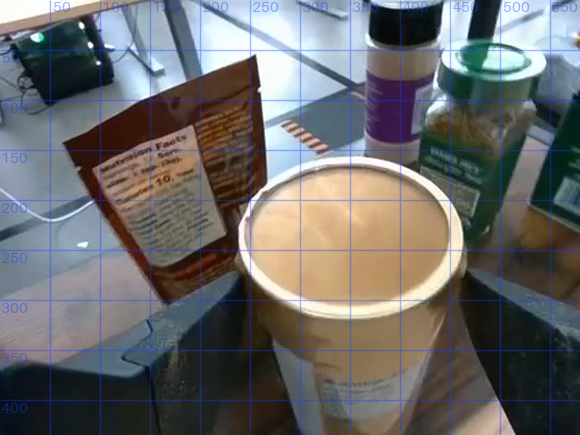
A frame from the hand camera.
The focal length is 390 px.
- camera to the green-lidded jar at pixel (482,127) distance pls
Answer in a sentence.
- Judging by eye, the green-lidded jar at pixel (482,127) is 7.1 inches from the camera.
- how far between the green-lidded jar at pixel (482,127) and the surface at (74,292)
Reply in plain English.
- Straight-line distance, the green-lidded jar at pixel (482,127) to the surface at (74,292): 9.7 inches.
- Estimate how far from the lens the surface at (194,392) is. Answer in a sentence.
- From the lens, the surface at (194,392) is about 3.0 inches away.
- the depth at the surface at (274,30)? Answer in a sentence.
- The photo places the surface at (274,30) at a depth of 123.6 inches.
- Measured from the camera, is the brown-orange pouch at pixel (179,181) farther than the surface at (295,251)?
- Yep
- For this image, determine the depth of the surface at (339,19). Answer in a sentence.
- Judging by eye, the surface at (339,19) is 124.7 inches from the camera.
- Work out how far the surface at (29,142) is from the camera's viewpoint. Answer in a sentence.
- The surface at (29,142) appears at a camera distance of 89.9 inches.
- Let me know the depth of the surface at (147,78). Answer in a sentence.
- The distance from the camera to the surface at (147,78) is 108.5 inches.
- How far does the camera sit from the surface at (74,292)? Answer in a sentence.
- In camera coordinates, the surface at (74,292) has a depth of 9.5 inches.
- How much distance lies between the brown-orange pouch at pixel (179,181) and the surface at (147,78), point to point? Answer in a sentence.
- The 3D distance between the brown-orange pouch at pixel (179,181) and the surface at (147,78) comes to 114.6 inches.
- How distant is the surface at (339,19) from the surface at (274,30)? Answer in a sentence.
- The vector from the surface at (274,30) to the surface at (339,19) has a length of 21.3 inches.
